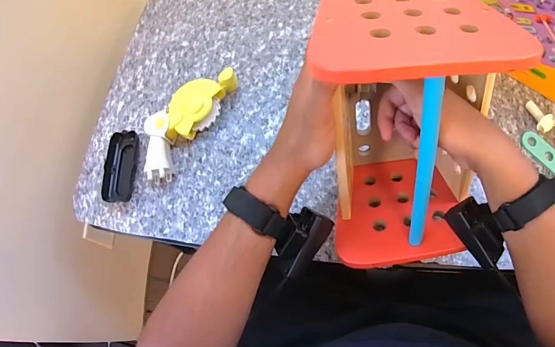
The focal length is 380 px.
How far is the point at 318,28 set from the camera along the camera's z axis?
270mm

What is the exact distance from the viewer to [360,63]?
0.766 ft

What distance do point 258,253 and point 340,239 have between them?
109mm

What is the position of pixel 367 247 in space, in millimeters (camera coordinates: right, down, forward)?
(97, 81, 398)

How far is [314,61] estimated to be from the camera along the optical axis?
0.243 m

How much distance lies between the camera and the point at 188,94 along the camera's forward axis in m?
0.529

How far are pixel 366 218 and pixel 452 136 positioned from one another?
16.3 centimetres

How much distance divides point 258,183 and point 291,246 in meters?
0.067

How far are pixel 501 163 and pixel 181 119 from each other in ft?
1.348

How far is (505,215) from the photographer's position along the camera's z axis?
280 millimetres

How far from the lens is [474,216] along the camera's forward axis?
31.3cm

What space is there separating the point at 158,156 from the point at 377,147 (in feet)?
0.968

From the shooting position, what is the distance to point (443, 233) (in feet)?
1.279

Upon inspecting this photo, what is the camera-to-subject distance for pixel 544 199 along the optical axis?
0.826 feet

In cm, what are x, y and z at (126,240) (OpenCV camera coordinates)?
(-37.2, 16.1, 86.4)

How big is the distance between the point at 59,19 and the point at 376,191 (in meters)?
0.878

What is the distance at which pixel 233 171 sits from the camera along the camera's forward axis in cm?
51.8

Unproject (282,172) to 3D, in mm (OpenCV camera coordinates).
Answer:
(4, -1, 332)
